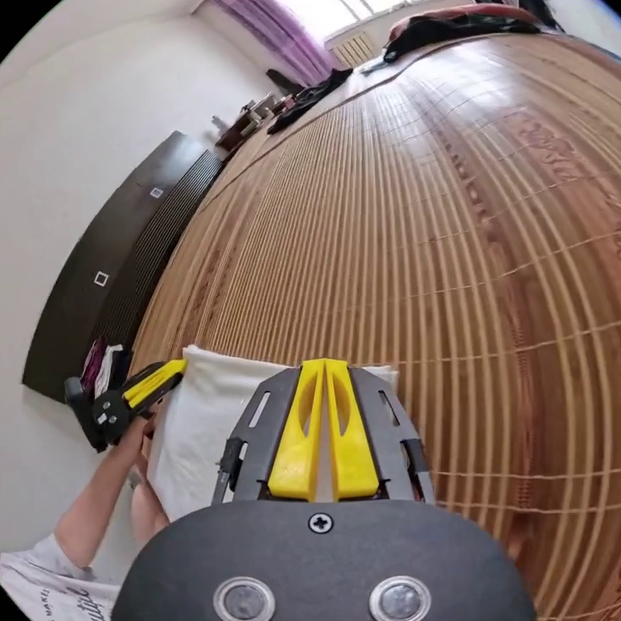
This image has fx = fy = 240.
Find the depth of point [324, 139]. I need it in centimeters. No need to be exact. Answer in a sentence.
Seen from the camera, point [324, 139] lies at a depth of 60 cm.
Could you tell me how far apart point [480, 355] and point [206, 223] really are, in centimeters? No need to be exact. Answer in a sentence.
distance from point [480, 355] to point [206, 223] is roughly 118 cm
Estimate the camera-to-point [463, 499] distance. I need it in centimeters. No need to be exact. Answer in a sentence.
Point [463, 499] appears at a camera distance of 11 cm.
